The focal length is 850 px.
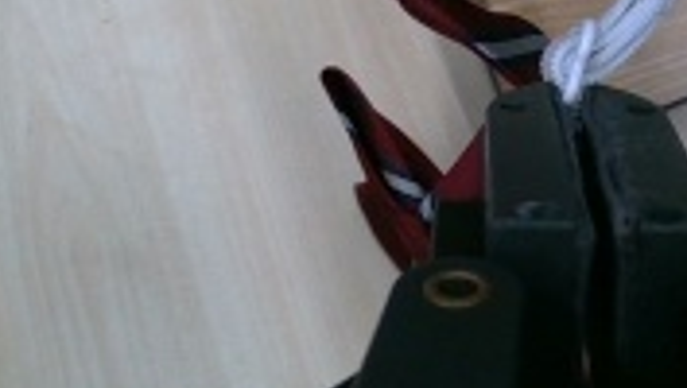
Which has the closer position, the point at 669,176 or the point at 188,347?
the point at 669,176

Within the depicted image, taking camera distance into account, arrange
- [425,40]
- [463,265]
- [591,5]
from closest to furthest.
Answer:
[463,265] < [591,5] < [425,40]

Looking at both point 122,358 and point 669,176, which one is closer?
point 669,176

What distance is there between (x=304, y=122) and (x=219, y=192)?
3.9 cm

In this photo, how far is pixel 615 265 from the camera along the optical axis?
3.06 inches

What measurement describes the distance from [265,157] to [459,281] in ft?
0.806

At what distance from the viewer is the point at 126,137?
0.324 meters

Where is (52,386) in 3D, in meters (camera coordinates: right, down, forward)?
(-0.099, 0.065, 0.323)

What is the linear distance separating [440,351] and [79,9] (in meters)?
0.294

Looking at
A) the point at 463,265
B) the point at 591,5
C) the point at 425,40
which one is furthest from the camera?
the point at 425,40

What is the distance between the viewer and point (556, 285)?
0.255ft

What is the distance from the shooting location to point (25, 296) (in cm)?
32.6

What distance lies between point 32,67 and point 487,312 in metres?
0.294

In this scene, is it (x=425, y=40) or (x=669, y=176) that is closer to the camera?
(x=669, y=176)

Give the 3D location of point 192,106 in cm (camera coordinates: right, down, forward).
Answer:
(-5.4, -3.3, 32.1)

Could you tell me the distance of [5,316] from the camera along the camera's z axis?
32.7 centimetres

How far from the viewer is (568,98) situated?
109 mm

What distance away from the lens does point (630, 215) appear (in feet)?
0.250

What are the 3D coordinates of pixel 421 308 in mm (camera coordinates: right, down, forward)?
(7, 9, 71)

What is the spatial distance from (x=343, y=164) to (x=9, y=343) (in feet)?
0.432

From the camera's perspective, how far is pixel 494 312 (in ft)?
0.227

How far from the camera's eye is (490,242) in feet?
0.257
